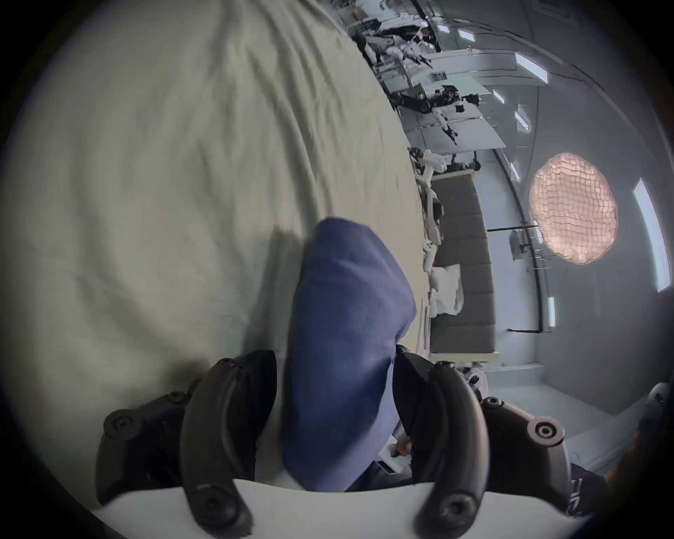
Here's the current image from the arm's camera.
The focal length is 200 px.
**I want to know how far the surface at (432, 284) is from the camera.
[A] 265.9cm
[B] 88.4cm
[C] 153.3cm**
B

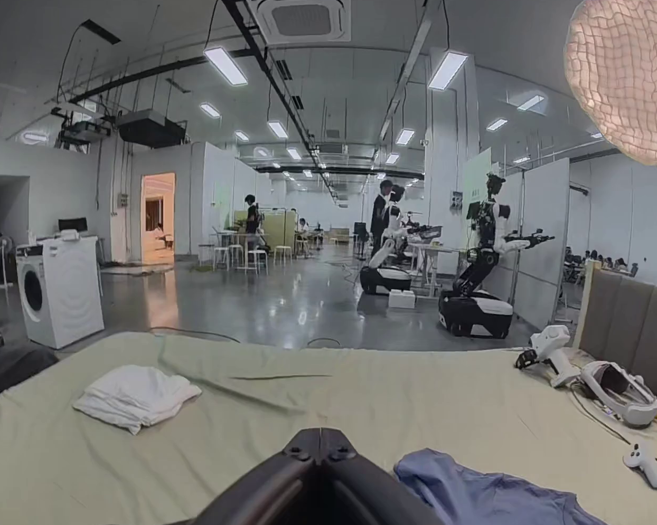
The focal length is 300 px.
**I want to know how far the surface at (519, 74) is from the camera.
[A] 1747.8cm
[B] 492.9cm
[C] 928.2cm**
B

